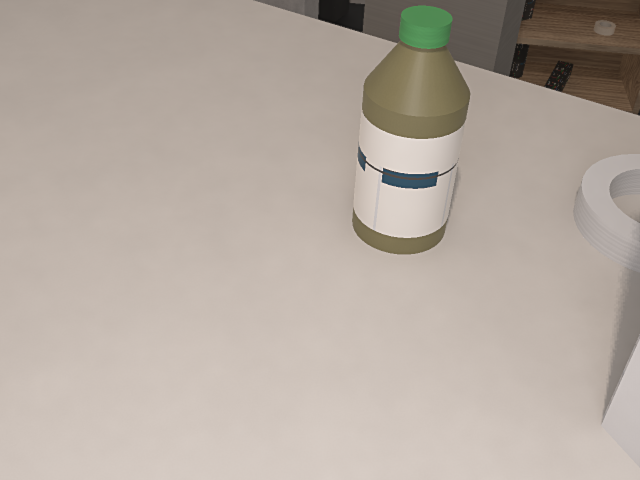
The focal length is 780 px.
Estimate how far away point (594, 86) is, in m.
2.294
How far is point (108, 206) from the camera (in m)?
0.561
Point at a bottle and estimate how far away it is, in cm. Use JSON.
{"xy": [410, 138], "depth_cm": 47.4}
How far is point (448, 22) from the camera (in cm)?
45.3
